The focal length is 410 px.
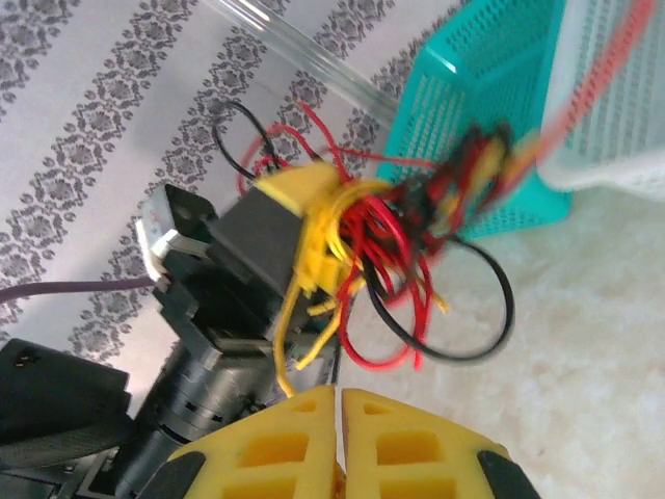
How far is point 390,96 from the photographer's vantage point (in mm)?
823

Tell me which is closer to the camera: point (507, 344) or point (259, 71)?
point (507, 344)

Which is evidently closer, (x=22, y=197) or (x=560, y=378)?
(x=560, y=378)

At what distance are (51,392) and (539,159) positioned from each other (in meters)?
0.349

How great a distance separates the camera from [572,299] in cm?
36.2

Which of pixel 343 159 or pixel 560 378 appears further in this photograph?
pixel 343 159

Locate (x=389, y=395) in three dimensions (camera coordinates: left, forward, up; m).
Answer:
(-0.071, 0.518, -0.180)

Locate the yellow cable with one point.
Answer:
(278, 333)

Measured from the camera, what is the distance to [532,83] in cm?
53.0

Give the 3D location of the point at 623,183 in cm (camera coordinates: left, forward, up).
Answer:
(-18.3, 25.4, 4.4)

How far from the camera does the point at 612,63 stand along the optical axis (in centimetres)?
35.7

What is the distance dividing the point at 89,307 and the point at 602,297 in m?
0.628

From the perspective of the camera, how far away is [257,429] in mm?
71

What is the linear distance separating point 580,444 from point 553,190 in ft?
0.696

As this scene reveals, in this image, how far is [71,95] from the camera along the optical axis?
59.5 cm

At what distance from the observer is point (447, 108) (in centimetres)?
62.1

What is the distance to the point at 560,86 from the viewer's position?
33.6 centimetres

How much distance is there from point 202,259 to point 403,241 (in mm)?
107
